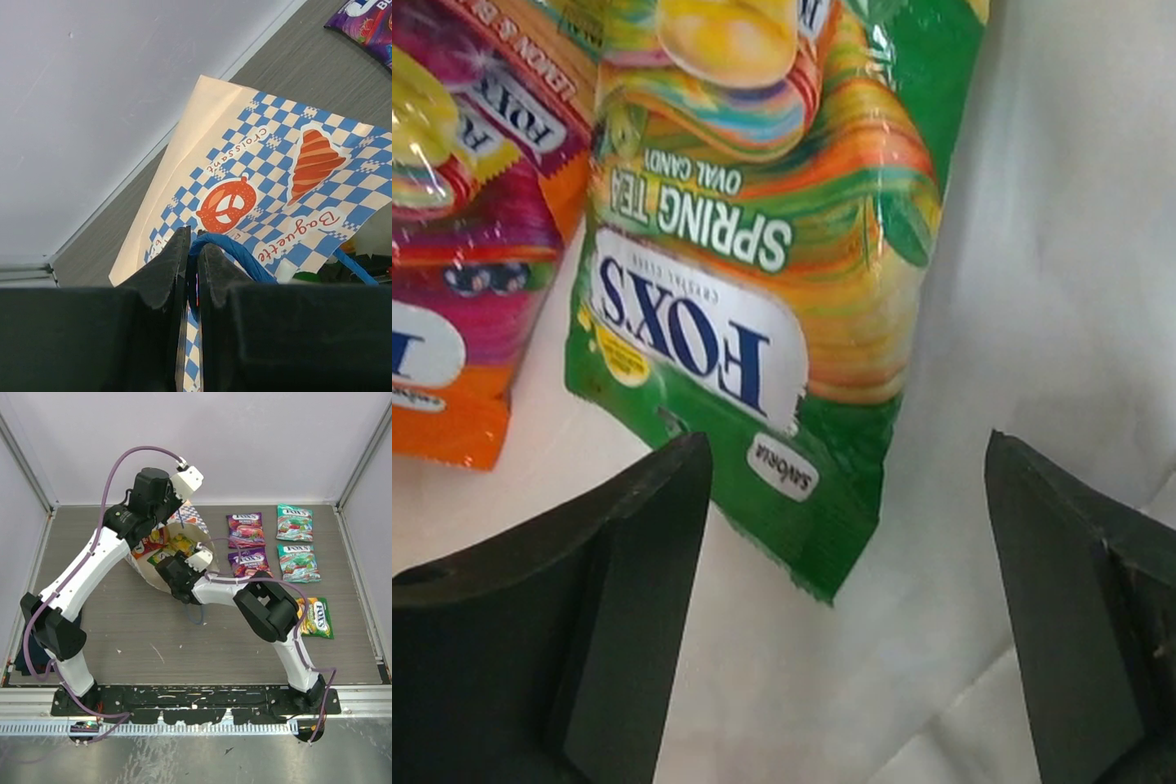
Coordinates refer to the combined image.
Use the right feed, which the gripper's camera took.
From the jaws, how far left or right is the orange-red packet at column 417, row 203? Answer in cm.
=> 13 centimetres to the left
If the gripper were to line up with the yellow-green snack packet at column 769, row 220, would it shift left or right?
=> left
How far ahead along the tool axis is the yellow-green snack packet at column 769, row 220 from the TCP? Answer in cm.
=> 4 centimetres
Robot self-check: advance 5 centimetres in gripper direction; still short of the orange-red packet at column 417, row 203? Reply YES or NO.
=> YES
